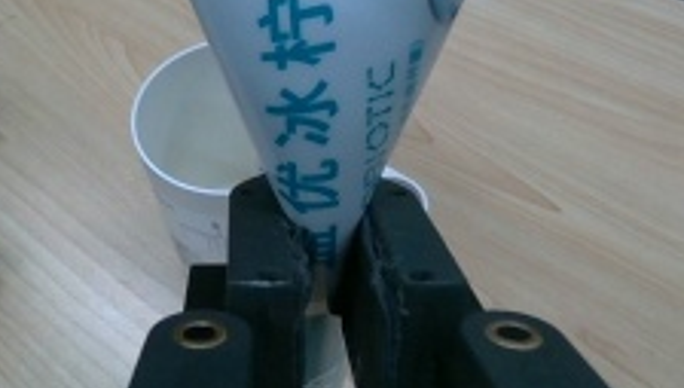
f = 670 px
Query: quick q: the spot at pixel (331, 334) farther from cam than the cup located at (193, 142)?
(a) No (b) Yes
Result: a
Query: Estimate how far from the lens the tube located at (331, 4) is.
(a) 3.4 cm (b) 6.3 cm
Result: b
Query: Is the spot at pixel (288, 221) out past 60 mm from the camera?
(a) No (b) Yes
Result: b
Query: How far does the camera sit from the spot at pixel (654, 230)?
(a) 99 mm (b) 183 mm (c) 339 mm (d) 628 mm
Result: c
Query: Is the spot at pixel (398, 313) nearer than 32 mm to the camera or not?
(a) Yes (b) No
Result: b
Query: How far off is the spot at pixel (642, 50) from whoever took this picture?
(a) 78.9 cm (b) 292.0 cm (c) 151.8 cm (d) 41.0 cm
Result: d
